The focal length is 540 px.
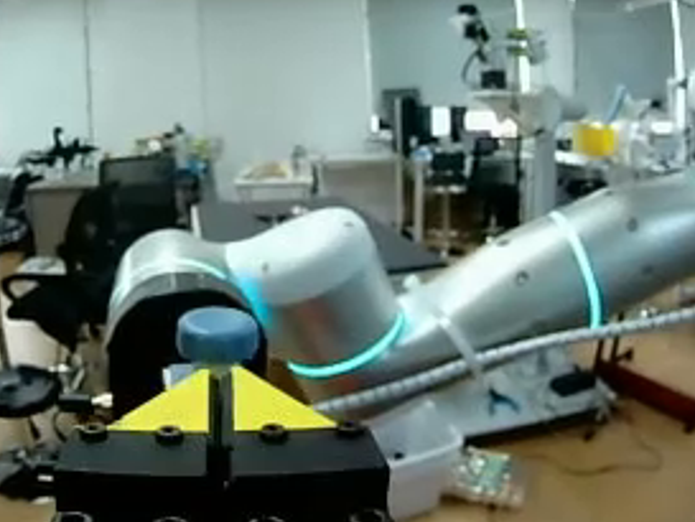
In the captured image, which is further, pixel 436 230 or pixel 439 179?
pixel 436 230

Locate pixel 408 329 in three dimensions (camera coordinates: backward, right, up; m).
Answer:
(-0.406, 0.047, -0.052)

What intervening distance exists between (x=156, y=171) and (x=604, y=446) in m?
2.650

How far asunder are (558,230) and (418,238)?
14.220ft

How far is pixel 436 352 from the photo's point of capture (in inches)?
15.70

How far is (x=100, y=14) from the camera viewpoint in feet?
13.861

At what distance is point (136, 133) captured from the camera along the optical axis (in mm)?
4473

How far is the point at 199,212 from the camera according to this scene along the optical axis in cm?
228.0

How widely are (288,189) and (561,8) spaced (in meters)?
4.062

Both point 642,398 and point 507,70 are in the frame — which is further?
point 642,398

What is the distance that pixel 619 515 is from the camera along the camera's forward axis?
4.797ft

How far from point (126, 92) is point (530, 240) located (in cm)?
471.6

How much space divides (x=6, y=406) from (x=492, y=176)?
399.0cm

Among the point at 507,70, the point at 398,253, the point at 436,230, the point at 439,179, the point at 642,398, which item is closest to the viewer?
the point at 398,253

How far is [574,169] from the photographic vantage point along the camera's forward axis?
4.412m

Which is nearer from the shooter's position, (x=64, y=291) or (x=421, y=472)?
(x=421, y=472)

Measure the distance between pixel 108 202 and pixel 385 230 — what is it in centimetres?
115.4

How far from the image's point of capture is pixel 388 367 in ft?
1.306

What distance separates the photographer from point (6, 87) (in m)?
4.184

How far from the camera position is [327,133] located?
4952 mm

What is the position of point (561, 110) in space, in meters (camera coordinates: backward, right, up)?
(-1.811, 0.799, 0.501)

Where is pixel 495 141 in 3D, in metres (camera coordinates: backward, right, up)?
(-4.678, 1.359, 1.015)

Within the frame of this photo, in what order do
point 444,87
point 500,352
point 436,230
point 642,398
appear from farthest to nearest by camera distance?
point 444,87 > point 436,230 > point 642,398 > point 500,352
